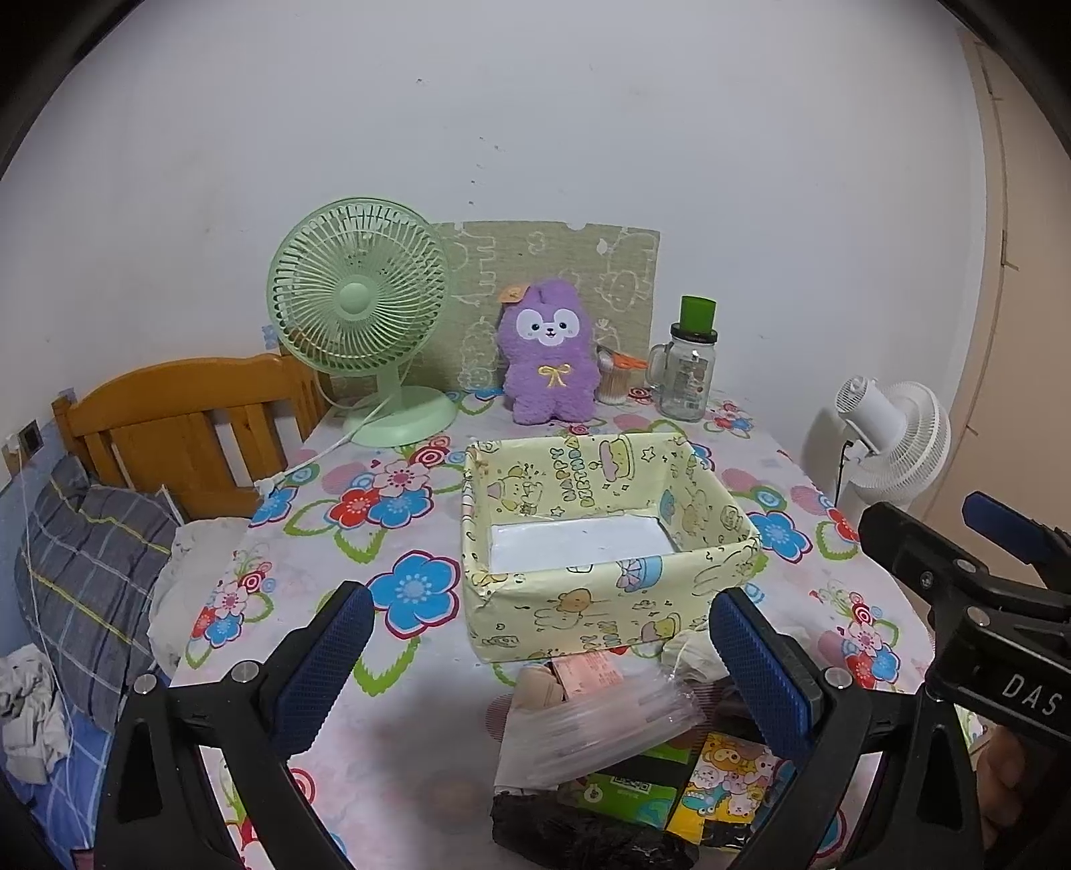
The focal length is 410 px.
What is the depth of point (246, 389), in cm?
60.2
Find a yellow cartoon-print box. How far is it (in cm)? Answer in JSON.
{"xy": [533, 614], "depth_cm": 23.6}
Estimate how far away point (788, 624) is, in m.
0.29
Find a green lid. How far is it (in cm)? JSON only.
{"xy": [697, 312], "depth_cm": 53.1}
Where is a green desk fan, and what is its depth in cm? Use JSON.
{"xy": [359, 279], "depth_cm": 37.3}
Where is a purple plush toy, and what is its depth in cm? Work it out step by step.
Pixel: (544, 333)
Opposite edges: (506, 358), (591, 347)
Size in the image = sqrt((591 - 506)^2 + (358 - 347)^2) = 86 px
Physical size ≈ 12.5 cm
Distance from the camera = focal length * physical size / size in the image = 410 * 12.5 / 86 = 59.6 cm
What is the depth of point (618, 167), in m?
0.51
